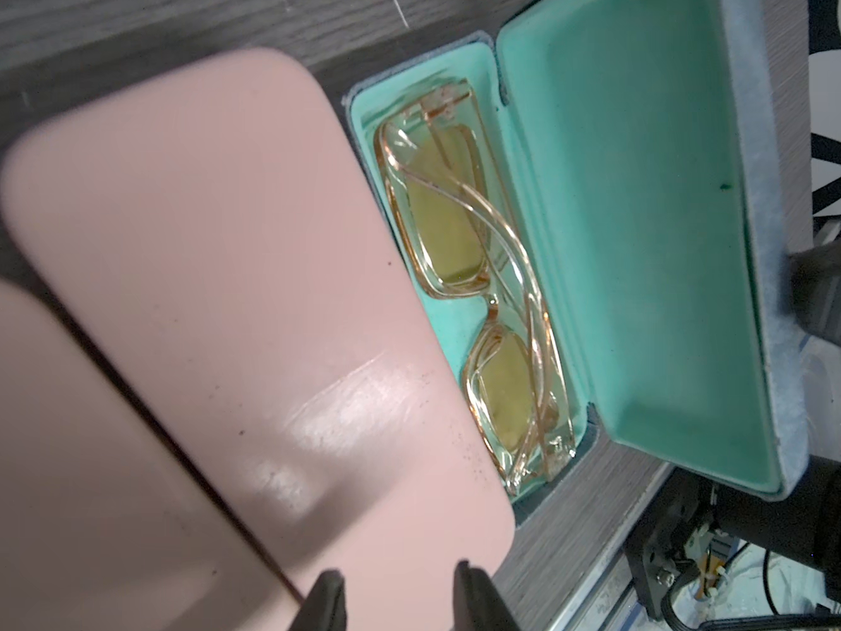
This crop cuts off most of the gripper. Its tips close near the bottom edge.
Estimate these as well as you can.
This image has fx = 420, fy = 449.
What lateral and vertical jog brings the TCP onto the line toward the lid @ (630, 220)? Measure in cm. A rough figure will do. 8 to the right; 6 up
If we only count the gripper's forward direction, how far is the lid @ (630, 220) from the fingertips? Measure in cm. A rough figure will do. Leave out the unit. 8
